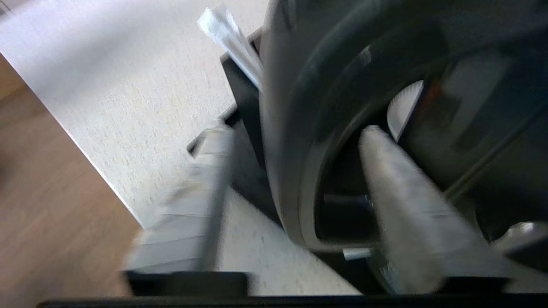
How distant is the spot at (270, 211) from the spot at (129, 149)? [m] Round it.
0.19 meters
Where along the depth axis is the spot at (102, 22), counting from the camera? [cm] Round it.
47 centimeters
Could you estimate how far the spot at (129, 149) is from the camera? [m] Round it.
0.32 meters
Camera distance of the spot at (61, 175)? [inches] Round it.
55 inches
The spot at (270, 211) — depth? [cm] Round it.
25 centimeters
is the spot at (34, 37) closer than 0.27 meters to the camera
No
